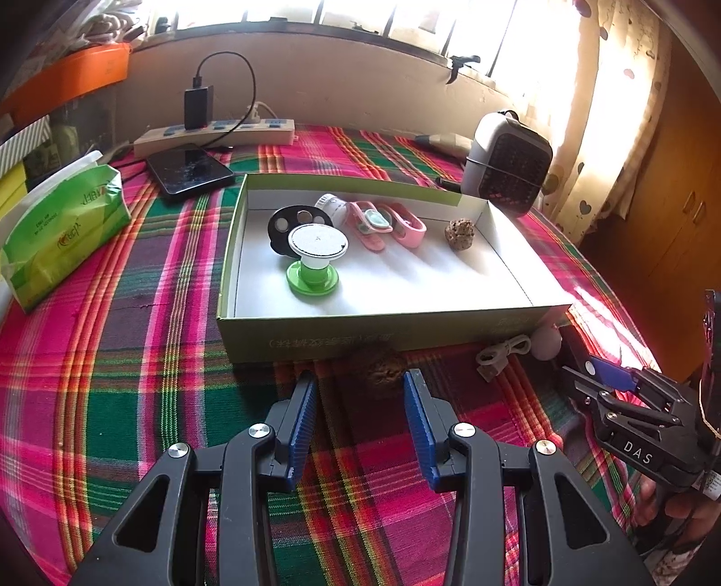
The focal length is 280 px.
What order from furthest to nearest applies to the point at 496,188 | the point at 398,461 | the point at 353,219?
the point at 496,188
the point at 353,219
the point at 398,461

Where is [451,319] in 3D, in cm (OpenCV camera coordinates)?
(4.7, 0.7, 13.8)

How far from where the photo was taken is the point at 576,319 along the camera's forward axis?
0.738 feet

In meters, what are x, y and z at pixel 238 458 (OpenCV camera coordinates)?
(-0.033, 0.042, 0.063)

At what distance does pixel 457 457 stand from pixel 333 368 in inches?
3.25

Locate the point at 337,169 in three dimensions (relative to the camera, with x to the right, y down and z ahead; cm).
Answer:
(-2.6, -16.1, 29.7)

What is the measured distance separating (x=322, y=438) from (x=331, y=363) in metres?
0.040

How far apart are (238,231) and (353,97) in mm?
466

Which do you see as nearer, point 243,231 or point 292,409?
point 292,409

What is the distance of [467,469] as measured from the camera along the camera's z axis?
2.43 inches

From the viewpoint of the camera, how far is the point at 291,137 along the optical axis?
0.335 m

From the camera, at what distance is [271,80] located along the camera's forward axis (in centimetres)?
36.9

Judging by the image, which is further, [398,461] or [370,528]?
[398,461]

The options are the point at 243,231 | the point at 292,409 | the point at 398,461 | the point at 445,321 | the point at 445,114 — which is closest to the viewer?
the point at 292,409

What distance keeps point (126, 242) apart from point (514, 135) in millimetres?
410

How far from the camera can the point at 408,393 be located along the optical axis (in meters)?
0.106

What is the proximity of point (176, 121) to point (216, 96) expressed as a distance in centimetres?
9.0

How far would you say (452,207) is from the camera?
0.843 feet

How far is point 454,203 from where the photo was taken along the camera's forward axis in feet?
0.833

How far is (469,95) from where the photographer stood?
47.1 centimetres

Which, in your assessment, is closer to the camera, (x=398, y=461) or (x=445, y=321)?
(x=398, y=461)

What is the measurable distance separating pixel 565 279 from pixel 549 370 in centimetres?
17.0

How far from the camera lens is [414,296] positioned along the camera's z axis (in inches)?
7.35
